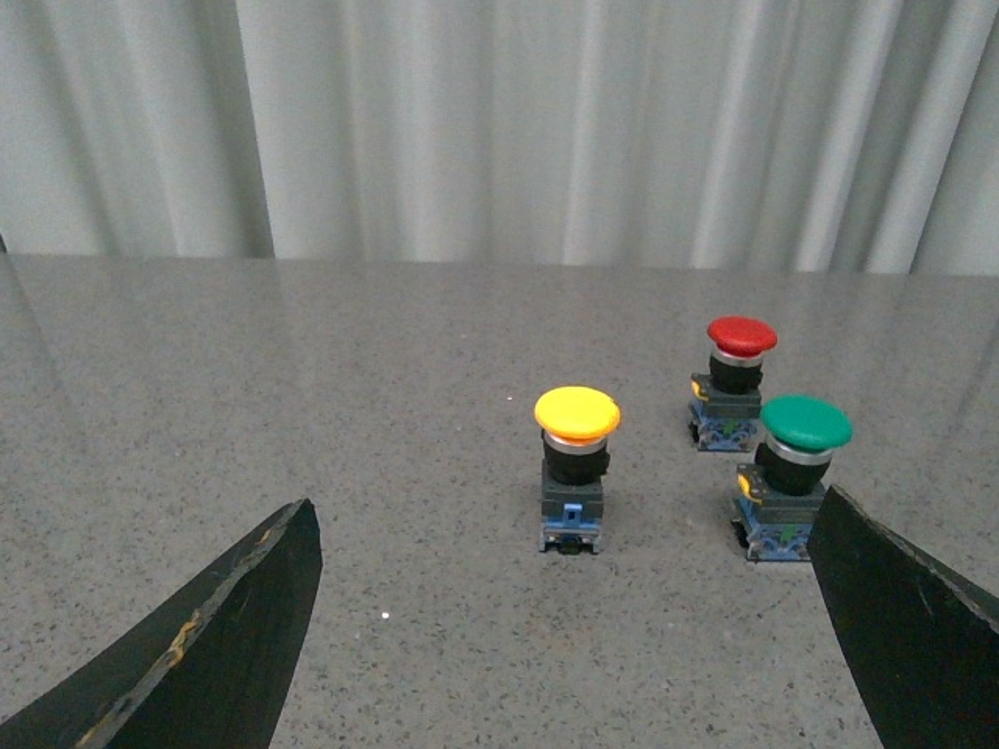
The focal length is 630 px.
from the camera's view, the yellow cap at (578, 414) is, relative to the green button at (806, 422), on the left.
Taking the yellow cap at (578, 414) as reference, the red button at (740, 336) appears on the right side in the photo.
